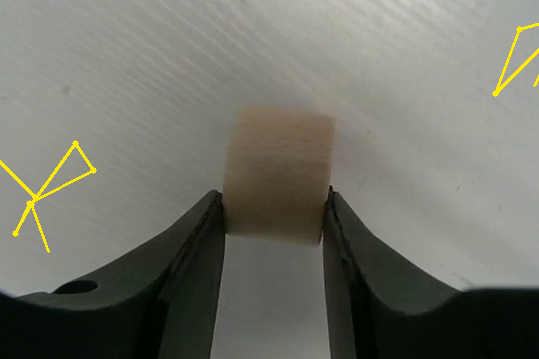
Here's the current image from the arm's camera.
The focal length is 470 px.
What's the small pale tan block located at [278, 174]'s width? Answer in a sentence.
The breadth of the small pale tan block located at [278, 174] is about 3.0 cm.
